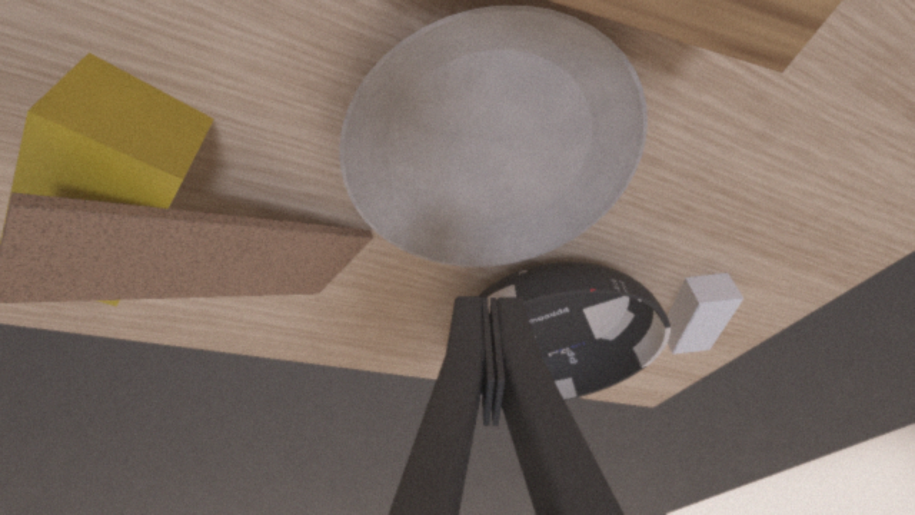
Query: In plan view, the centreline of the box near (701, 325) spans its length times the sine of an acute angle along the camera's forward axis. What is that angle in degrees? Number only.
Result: 85
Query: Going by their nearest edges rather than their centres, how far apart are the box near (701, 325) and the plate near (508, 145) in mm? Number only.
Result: 108
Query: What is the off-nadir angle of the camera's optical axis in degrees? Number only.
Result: 48
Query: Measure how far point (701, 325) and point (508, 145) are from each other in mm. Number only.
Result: 195
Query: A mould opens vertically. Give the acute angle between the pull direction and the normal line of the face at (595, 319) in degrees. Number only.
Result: 0
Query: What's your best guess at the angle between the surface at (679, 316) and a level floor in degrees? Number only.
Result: 90
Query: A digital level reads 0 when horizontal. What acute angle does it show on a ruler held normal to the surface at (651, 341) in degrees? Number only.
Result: 8
